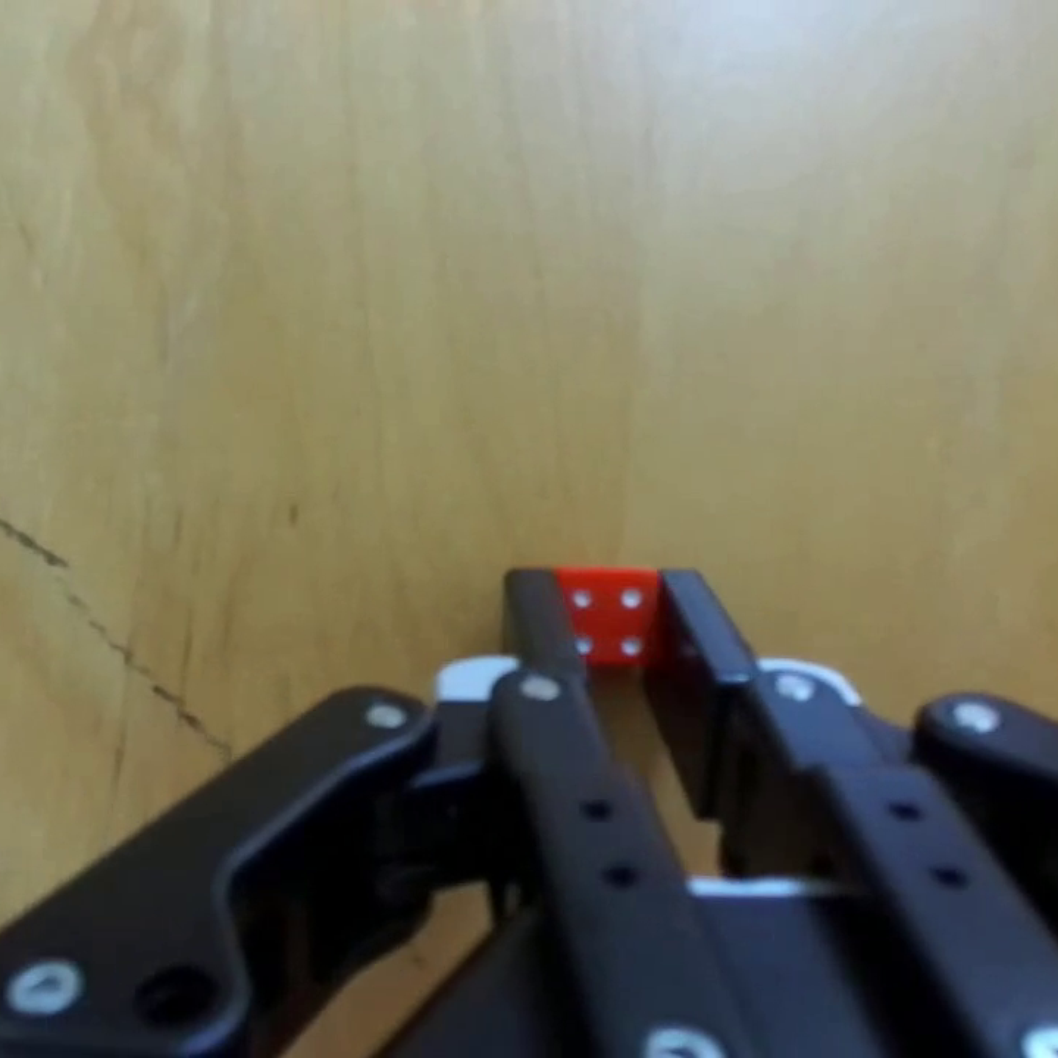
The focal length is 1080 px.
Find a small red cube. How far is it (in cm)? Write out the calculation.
Pixel: (612, 620)
Edge pixels: (607, 567), (607, 666)
Apparent size = 666 − 567 = 99 px
Real size ≈ 1.5 cm
Distance = focal length × real size ÷ apparent size = 1080 × 1.5 ÷ 99 = 16.4 cm
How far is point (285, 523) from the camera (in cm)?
17.8
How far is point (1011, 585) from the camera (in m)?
0.178
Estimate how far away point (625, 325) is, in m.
0.182
